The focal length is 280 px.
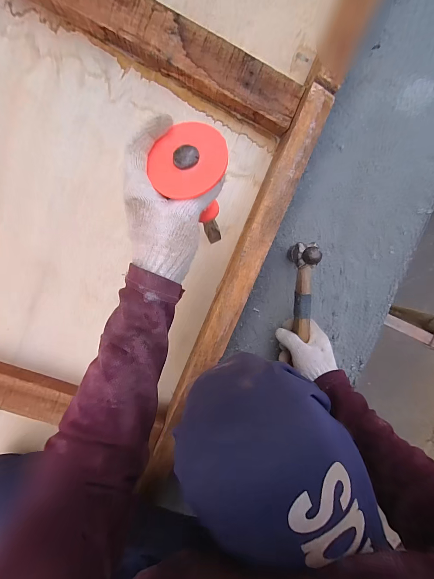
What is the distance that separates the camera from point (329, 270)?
1.726 ft

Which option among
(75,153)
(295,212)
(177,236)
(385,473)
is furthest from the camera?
(295,212)

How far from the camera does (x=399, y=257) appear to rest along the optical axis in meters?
0.52

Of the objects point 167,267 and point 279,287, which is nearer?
point 167,267

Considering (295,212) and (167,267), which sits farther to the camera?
(295,212)

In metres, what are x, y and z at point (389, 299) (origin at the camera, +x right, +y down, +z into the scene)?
(0.319, 0.019, 0.522)

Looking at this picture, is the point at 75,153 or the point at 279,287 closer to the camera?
the point at 75,153

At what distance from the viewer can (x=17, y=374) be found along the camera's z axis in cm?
42.1

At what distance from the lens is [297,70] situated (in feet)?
1.41

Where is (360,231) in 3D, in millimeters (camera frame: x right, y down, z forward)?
(260, -104, 513)

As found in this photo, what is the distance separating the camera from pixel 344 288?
52.7cm

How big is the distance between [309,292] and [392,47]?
0.45m

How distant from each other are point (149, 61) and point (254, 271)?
327 millimetres

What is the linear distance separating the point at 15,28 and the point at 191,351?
0.52 meters

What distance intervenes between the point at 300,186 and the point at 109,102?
0.33 meters

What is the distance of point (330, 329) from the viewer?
20.98 inches

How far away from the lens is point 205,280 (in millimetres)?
466

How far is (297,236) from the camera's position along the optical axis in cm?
52.1

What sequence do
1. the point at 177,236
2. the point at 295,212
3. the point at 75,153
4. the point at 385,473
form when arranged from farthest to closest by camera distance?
the point at 295,212, the point at 75,153, the point at 385,473, the point at 177,236

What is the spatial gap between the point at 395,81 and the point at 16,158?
629 mm

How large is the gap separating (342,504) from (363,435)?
226 mm

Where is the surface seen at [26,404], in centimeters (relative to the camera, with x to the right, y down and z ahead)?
(-29.0, 17.6, 41.8)

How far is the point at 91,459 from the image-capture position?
0.24m
